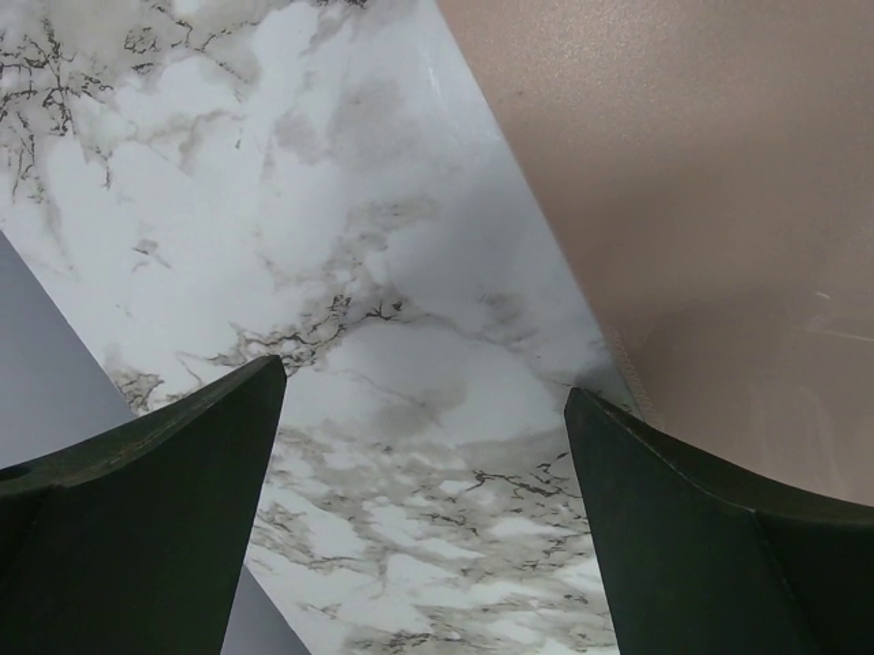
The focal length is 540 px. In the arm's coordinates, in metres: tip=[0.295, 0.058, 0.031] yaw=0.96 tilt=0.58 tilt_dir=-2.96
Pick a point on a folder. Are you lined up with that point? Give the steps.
Folder: at (710, 206)
Going straight down, the gripper lands at: (448, 366)
Offset right in the picture: about 0.064 m
Offset up in the picture: about 0.057 m
Picture right, in the arm's axes = (cos(yaw), sin(yaw)) = (cos(0.96), sin(0.96)) = (0.574, 0.819)
Picture up, in the arm's axes = (-sin(yaw), cos(yaw)) = (-0.819, 0.574)
Move = offset right * picture right + offset up * picture up = 0.064 * (0.574, 0.819) + 0.057 * (-0.819, 0.574) = (-0.010, 0.085) m
Target = tip + move = (0.295, 0.058) + (-0.010, 0.085) = (0.285, 0.143) m
Length of the move = sqrt((-0.010)^2 + 0.085^2) = 0.086 m
Lined up (within 0.02 m)? 0.086 >= 0.02, so no
